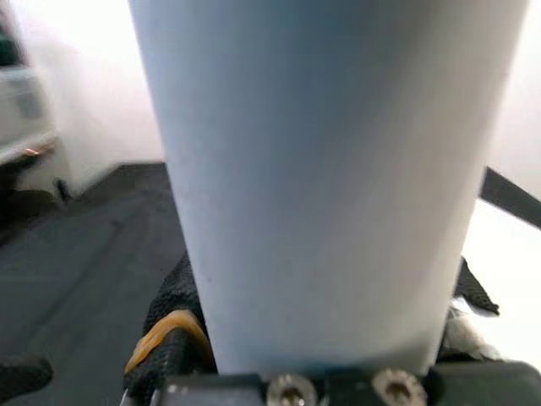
[request] Tell me the distance from the viewpoint to the point at (223, 298).
[reply] 61 mm
[request] does the point at (215, 225) sit closer to the lens than the point at (73, 102) does
[reply] yes
[request] What is the depth value of the point at (366, 177)?
[reply] 45 mm
[request] From the viewpoint of this shot, is the point at (347, 338) under 100 mm away?
[reply] yes
[request] How far is the point at (238, 122) from me, looking through this camera?
[reply] 44 mm
[request] Distance of the point at (248, 178) from the lens?
[reply] 47 mm
